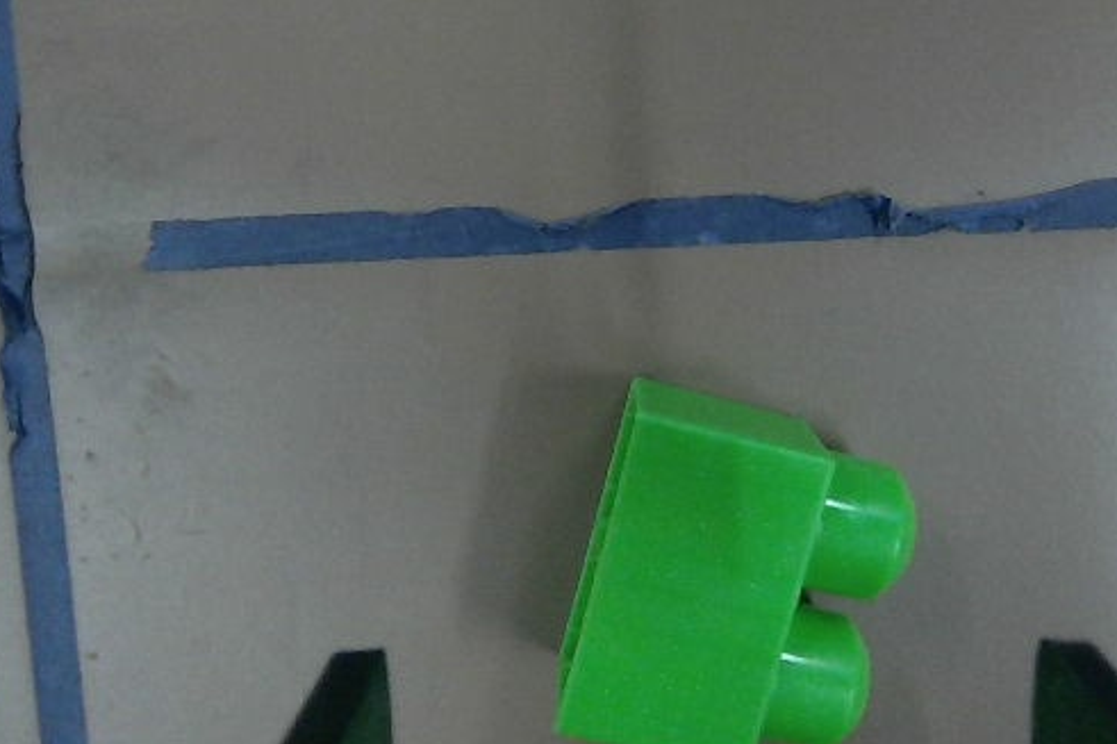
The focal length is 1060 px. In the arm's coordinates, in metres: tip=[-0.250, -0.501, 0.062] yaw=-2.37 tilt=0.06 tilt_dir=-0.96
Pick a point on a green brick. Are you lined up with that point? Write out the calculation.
Green brick: at (724, 597)
Spot straight below the gripper: (692, 601)
Gap right in the image ≈ 0.006 m
Gap up in the image ≈ 0.000 m
Image right, in the arm's axes = (cos(yaw), sin(yaw)) = (cos(-2.37), sin(-2.37)) = (-0.717, -0.697)
Image up, in the arm's axes = (-sin(yaw), cos(yaw)) = (0.697, -0.717)
Move = gap right * image right + gap up * image up = 0.006 * (-0.717, -0.697) + 0.000 * (0.697, -0.717) = (-0.004, -0.004) m
New position = tip + move = (-0.250, -0.501) + (-0.004, -0.004) = (-0.254, -0.505) m
Distance to move = sqrt((-0.004)^2 + (-0.004)^2) = 0.006 m
Lined up (within 0.02 m)? 0.006 < 0.02, so yes
